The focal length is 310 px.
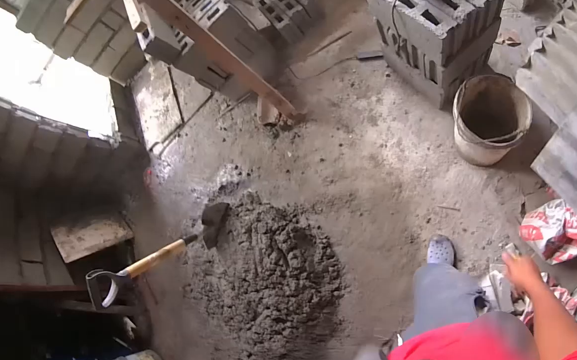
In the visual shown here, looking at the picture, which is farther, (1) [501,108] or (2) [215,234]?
(2) [215,234]

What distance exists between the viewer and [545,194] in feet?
3.375

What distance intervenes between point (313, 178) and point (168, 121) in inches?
48.50

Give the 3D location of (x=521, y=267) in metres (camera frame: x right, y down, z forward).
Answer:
(0.499, 0.205, 0.509)

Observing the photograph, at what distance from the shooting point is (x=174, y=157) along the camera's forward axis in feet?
6.569

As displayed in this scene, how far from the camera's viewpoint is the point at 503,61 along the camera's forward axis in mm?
1170

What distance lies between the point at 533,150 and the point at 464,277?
0.914 metres

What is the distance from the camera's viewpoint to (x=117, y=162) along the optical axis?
83.06 inches

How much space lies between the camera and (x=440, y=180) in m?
1.272

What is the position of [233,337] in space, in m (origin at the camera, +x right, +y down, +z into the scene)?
(-0.312, 0.807, 1.415)

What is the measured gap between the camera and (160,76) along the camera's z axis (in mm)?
2256

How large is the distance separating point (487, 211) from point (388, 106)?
703 mm

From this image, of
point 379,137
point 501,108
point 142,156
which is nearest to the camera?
point 501,108

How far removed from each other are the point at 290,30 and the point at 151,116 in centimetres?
124.6

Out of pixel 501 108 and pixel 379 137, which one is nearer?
pixel 501 108

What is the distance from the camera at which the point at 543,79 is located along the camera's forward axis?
2.060ft

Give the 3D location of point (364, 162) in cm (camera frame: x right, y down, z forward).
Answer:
(36.8, -8.6, 144.6)

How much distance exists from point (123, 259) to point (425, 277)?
191.8 centimetres

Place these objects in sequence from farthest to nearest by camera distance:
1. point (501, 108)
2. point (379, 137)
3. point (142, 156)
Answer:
point (142, 156)
point (379, 137)
point (501, 108)

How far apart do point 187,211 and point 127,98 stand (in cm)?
130.9

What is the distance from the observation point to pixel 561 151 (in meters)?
0.525

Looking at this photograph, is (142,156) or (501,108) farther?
(142,156)

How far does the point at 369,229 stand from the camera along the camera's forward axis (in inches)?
55.66
